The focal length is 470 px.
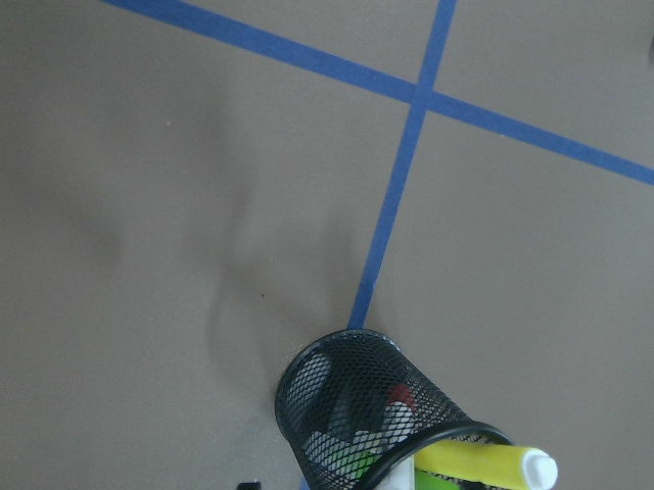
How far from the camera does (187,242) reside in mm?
221

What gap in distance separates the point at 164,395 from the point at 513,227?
0.220 metres

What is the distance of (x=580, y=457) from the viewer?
382 mm

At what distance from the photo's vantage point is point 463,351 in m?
0.303

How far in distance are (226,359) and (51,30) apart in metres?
0.164

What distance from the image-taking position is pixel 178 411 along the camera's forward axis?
0.798ft

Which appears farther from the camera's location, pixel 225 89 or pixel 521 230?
pixel 521 230

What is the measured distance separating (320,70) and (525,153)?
135mm

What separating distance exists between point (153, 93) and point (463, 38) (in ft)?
0.509

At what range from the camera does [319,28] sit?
216 mm

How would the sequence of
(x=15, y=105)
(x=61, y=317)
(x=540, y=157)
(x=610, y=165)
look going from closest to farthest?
1. (x=15, y=105)
2. (x=61, y=317)
3. (x=540, y=157)
4. (x=610, y=165)

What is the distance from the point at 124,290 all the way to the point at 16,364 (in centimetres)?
5.6

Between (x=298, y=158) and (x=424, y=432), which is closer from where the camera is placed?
(x=424, y=432)

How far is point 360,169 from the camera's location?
242 mm

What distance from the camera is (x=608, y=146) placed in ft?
0.984

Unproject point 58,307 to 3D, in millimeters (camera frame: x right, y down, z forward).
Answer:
(-118, 27, 209)

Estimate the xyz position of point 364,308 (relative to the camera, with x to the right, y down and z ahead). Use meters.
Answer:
(0.021, 0.035, 0.267)

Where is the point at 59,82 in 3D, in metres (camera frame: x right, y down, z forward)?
(-0.105, -0.065, 0.186)

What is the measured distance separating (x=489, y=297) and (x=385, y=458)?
0.147 metres

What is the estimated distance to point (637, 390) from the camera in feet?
1.264

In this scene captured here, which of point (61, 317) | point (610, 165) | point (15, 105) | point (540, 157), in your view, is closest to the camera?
point (15, 105)

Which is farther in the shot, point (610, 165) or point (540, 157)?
point (610, 165)

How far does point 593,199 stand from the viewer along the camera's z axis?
30.8cm
